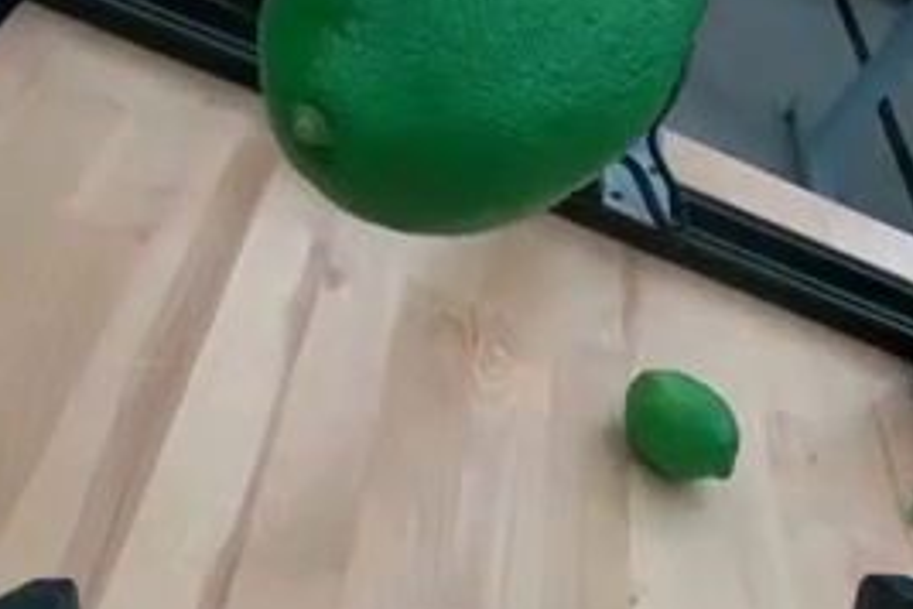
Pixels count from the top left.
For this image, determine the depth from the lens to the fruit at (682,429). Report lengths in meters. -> Somewhere near 0.566 m.
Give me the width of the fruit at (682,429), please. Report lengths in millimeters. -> That'd be about 55 mm.
